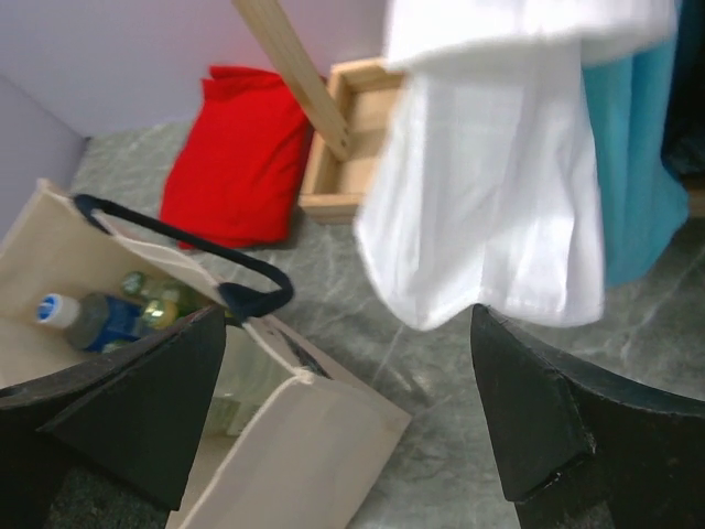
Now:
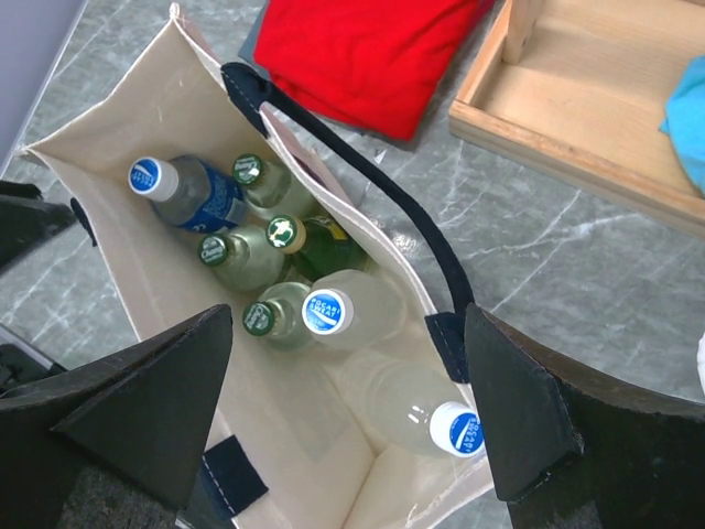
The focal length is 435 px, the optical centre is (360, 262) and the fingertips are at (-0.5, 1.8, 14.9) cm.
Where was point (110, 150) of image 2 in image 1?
[16, 296]
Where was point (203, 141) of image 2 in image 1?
[98, 275]
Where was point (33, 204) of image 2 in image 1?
out of view
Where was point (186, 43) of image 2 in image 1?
[55, 199]
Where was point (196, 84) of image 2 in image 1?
[71, 226]
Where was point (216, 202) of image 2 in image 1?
[118, 320]
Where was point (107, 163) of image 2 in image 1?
[17, 309]
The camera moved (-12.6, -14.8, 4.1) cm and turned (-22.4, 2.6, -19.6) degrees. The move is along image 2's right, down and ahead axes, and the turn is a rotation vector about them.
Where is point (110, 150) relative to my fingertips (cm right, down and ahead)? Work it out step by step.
In image 1: (16, 296)
Lens distortion: small
Corrected for the turn = (16, 296) rotated by (22.4, -2.6, 19.6) degrees = (-16, -21)
Disparity in y = -21 − 150 = -171 px
Pixels from centre = -21 − 262 = -283 px
Depth = (focal length × move down − pixels from centre × move ahead) ÷ disparity = (435 × (-14.8) − (-283) × 4.1) ÷ (-171) = (-6438 − (-1160.3)) ÷ (-171) = -5277.7 ÷ (-171) = 30.9 cm
Right of the camera ≈ -18.0 cm
Down from the camera ≈ -8.0 cm
From the fingertips = (right, down, depth) − fingertips = (-18.0, -8.0, 30.9) − (-0.5, 1.8, 14.9) = (-17.5, -9.8, 16.0) cm
Between the fingers? no
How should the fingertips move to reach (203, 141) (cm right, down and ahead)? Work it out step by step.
In image 1: (98, 275)
Lens distortion: small
Corrected for the turn = (98, 275) rotated by (22.4, -2.6, 19.6) degrees = (82, -11)
Disparity in y = -11 − 141 = -152 px
Pixels from centre = -11 − 262 = -273 px
Depth = (focal length × move down − pixels from centre × move ahead) ÷ disparity = (435 × (-14.8) − (-273) × 4.1) ÷ (-152) = (-6438 − (-1119.3)) ÷ (-152) = -5318.7 ÷ (-152) = 35.0 cm
Right of the camera ≈ -12.8 cm
Down from the camera ≈ -9.8 cm
From the fingertips = (right, down, depth) − fingertips = (-12.8, -9.8, 35.0) − (-0.5, 1.8, 14.9) = (-12.3, -11.6, 20.1) cm
Between the fingers? no
